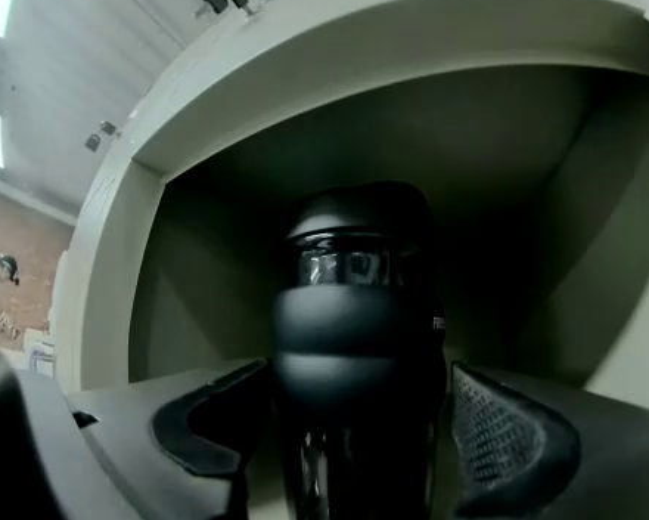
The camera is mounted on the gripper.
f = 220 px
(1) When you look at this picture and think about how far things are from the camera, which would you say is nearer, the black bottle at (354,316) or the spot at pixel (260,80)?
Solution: Going with the spot at pixel (260,80).
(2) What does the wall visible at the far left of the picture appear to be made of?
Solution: Reddish brick
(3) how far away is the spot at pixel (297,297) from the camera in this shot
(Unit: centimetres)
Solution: It's roughly 10.5 centimetres from the lens.
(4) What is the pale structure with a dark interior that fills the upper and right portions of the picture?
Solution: It appears to be an open, box-like compartment with a pale frame.
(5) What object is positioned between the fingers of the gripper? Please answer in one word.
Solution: Bottle
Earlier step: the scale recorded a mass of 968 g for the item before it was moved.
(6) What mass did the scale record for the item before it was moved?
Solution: The scale recorded a mass of 968 g.
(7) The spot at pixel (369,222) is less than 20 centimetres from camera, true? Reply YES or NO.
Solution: YES
